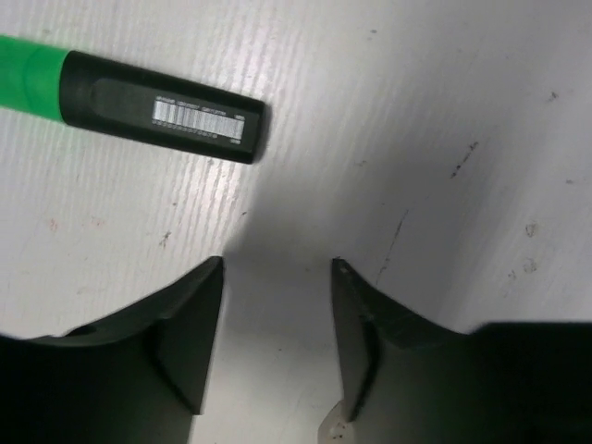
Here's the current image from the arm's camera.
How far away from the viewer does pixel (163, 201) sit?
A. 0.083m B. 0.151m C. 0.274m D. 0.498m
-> B.
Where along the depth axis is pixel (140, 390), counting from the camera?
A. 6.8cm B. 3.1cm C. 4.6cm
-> A.
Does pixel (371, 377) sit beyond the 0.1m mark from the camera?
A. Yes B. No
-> B.
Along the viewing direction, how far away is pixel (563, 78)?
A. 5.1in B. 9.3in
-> A.
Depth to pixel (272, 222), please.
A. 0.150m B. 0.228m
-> A.
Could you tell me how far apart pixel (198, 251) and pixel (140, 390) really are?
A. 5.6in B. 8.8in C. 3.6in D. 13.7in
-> C.
